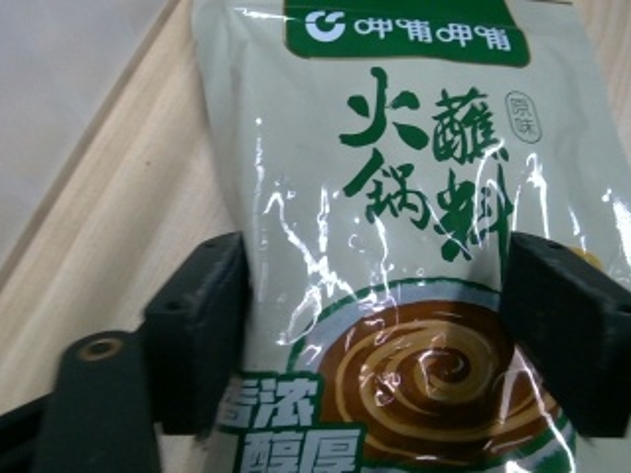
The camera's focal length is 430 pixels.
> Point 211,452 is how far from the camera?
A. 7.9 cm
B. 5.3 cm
A
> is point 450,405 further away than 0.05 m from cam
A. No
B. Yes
B
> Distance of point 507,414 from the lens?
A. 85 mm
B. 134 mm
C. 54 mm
A
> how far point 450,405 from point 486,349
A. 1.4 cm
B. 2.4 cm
A
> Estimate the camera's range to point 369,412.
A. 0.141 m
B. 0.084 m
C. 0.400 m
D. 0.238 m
B
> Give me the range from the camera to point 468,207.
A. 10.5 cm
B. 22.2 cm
A
